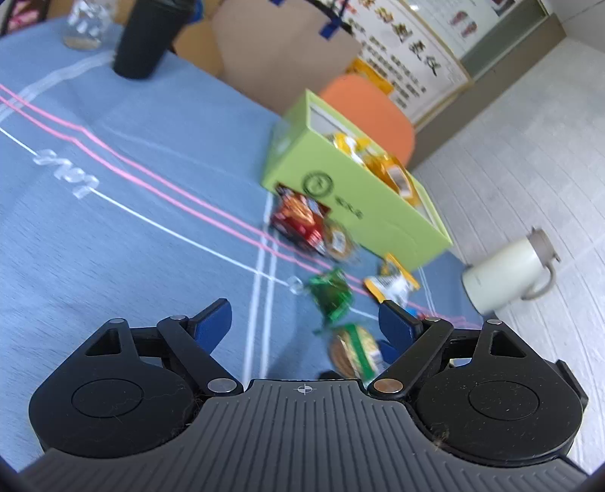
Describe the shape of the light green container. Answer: Rectangular, open-topped box
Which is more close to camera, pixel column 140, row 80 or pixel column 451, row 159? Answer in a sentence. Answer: Of pixel column 451, row 159 and pixel column 140, row 80, the one nearer the lens is pixel column 140, row 80.
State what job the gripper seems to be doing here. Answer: Picking up snack packets, perhaps to box them
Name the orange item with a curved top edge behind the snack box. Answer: Looks like a chair back
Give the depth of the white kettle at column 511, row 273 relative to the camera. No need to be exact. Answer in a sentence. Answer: In this image, the depth of the white kettle at column 511, row 273 is roughly 55cm.
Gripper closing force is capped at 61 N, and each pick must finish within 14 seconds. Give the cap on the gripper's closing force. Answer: The gripper's closing force is capped at 61 N.
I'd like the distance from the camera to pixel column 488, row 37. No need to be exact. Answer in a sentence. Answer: In this image, the depth of pixel column 488, row 37 is roughly 75cm.
